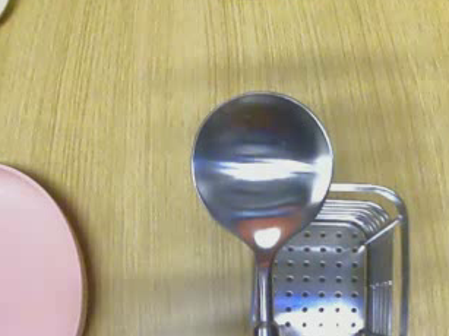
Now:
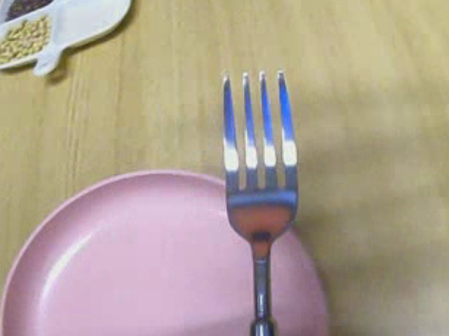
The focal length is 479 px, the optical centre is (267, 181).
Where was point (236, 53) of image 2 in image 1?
[81, 57]
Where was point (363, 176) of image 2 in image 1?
[148, 184]
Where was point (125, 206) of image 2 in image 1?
out of view
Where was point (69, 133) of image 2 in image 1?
out of view
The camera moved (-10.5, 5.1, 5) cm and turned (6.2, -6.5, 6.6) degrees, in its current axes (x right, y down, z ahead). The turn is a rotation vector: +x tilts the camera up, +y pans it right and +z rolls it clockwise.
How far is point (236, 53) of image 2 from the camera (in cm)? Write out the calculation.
Same point in image 1: (81, 57)
Lens distortion: too large to triangulate
Depth by eye ≈ 36.1 cm
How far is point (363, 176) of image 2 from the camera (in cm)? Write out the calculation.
Same point in image 1: (148, 184)
Lens distortion: small
Without the rotation = (148, 184) rotated by (-6.2, 6.5, -6.6) degrees = (208, 246)
Shift in x = 208 − 363 = -155 px
Pixels from centre = 208 − 267 = -59 px
Depth = (focal length × move right − pixels from centre × move ahead) / shift = (479 × (-10.5) − (-59) × 5) / (-155) = (-5029.5 − (-295)) / (-155) = -4734.5 / (-155) = 30.5 cm
